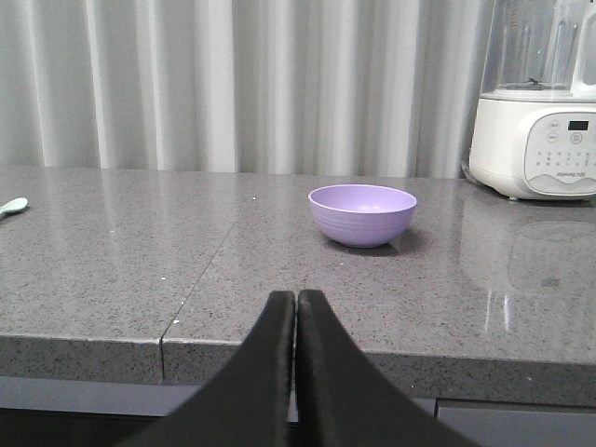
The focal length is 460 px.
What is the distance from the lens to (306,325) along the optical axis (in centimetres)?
9.8

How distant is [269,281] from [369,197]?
223 mm

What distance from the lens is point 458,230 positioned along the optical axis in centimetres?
64.5

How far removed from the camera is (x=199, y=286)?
1.543 ft

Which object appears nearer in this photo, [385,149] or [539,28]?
[539,28]

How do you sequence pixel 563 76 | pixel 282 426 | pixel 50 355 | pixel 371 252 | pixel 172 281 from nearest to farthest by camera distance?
pixel 282 426 → pixel 50 355 → pixel 172 281 → pixel 371 252 → pixel 563 76

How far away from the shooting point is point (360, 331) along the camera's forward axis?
392mm

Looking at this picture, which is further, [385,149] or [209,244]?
[385,149]

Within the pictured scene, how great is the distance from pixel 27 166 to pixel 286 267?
2.617 ft

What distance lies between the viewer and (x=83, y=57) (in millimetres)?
984

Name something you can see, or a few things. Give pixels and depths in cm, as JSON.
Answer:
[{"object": "bowl", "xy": [362, 213], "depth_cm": 51.9}, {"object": "appliance", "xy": [541, 112], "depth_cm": 72.2}]

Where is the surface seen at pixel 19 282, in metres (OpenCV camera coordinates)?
(-0.283, 0.075, 0.475)

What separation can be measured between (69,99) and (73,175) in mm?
185

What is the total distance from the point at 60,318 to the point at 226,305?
143 mm

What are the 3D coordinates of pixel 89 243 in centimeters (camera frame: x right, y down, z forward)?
(-25.8, 4.3, 58.0)

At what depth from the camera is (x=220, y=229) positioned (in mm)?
637

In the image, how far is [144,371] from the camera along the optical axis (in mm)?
382

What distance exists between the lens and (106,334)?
38.4 centimetres
